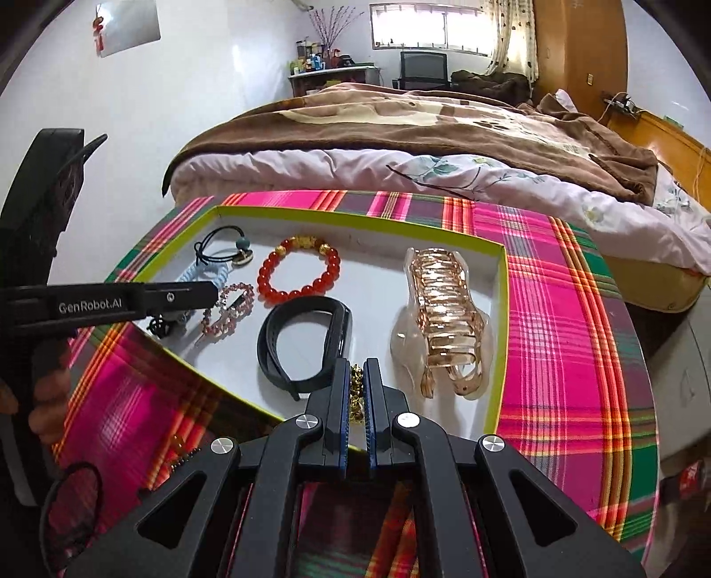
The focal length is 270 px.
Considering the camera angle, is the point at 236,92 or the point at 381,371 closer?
the point at 381,371

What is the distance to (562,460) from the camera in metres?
0.098

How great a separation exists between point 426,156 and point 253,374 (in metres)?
0.537

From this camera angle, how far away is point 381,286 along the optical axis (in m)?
0.194

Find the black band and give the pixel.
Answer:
[307, 347]

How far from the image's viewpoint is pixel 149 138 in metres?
0.923

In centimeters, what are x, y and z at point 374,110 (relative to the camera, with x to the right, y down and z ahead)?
(7.5, -66.6, 80.4)

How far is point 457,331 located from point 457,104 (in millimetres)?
1655

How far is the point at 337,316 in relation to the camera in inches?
6.18

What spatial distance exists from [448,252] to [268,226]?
170mm

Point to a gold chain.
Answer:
(355, 395)

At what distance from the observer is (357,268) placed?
0.684ft

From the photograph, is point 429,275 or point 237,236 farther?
point 237,236

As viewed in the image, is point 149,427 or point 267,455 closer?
point 267,455

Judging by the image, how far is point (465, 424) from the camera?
123mm

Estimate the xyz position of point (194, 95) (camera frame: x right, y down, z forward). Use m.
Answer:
(-0.939, -1.201, 1.073)

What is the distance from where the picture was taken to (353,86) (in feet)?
4.583

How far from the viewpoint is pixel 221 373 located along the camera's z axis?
0.513 feet

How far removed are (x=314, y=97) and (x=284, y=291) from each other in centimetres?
106.4

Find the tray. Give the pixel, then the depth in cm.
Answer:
(378, 276), 20.2 cm
